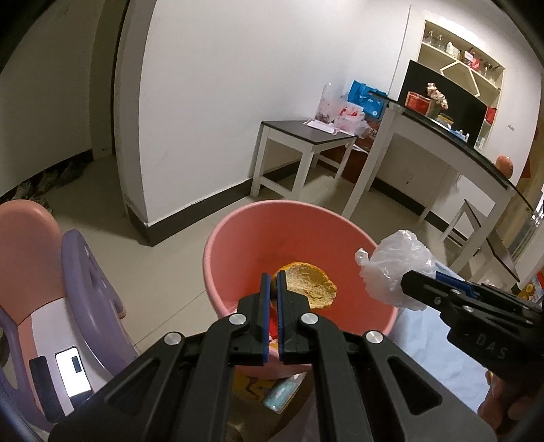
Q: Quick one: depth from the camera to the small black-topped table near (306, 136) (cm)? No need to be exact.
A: ~93 centimetres
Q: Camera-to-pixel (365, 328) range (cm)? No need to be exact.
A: ~21 centimetres
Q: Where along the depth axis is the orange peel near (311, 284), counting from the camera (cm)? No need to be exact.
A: ~16 centimetres
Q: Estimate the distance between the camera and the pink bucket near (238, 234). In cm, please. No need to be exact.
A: ~27 centimetres
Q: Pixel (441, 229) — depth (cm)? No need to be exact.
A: ~154 centimetres
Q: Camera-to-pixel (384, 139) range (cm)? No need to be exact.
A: ~65 centimetres
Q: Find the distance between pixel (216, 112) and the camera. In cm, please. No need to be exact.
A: ~71 centimetres
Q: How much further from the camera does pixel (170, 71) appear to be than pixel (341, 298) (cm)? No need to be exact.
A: ~15 centimetres
